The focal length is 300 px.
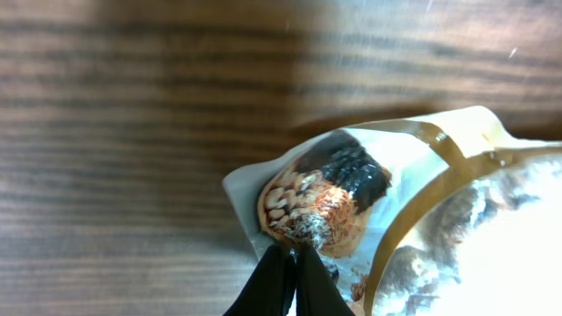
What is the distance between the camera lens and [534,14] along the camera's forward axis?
2.74 inches

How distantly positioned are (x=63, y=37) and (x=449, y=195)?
10.5cm

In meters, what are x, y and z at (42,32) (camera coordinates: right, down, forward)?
(-0.055, -0.029, 0.068)

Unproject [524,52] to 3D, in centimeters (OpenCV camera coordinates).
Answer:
(6.1, -2.7, 7.3)

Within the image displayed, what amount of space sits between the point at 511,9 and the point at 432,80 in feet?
0.075

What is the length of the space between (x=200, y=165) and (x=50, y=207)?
4.7 centimetres

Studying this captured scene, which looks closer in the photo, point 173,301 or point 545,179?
point 545,179

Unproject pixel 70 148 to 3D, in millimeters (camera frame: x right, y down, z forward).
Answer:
(-56, -2, 80)

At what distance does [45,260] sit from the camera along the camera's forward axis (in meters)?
0.095

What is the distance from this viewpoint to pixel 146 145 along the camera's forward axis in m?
0.080

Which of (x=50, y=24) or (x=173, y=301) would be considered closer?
(x=50, y=24)

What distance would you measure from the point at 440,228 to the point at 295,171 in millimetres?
45

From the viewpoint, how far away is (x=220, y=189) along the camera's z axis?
0.086 metres

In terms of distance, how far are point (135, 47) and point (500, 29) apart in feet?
0.288

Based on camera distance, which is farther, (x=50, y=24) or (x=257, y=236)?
(x=257, y=236)

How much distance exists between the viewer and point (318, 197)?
0.267 ft

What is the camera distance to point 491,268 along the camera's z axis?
8.9 centimetres

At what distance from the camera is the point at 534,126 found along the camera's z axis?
0.081 meters

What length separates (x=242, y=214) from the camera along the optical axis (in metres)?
0.089

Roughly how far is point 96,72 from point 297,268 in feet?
0.231

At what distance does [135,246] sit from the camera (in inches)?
3.68
